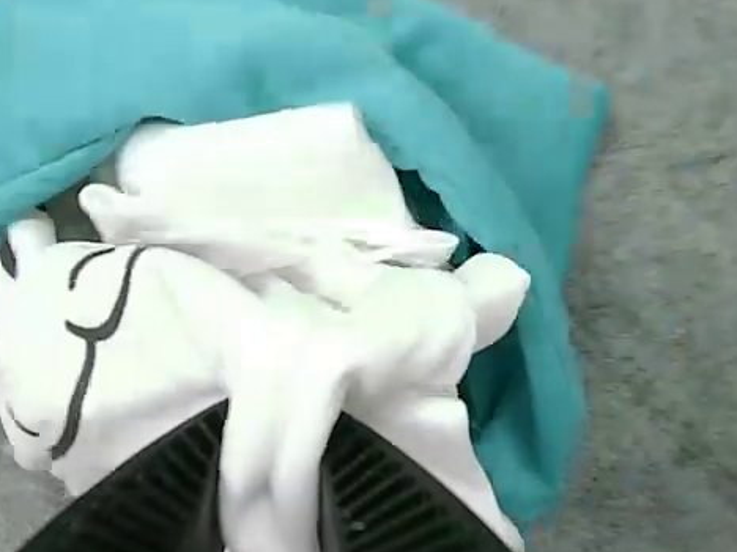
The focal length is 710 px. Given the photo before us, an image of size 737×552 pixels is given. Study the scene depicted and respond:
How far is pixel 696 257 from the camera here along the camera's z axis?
0.232 metres

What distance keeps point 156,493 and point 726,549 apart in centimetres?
20.1

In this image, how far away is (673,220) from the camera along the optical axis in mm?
231

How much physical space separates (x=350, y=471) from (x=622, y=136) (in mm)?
168

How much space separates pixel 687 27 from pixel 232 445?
0.645 feet

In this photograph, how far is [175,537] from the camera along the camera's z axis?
8.9 cm

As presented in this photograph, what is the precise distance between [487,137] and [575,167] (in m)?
0.029

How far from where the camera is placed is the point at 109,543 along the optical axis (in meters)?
0.086

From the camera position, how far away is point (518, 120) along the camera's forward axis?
21.9 centimetres

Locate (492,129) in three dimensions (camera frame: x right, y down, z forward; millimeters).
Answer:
(37, -44, 218)

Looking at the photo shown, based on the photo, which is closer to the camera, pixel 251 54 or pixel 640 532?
pixel 251 54

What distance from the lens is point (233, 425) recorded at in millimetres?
113

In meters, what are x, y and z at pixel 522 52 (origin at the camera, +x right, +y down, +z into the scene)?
(0.046, -0.068, 0.222)

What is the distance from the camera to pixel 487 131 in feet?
0.715

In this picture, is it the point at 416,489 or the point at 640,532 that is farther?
the point at 640,532

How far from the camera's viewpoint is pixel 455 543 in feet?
0.290

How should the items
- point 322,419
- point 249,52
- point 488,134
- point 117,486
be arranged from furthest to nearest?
point 488,134, point 249,52, point 322,419, point 117,486
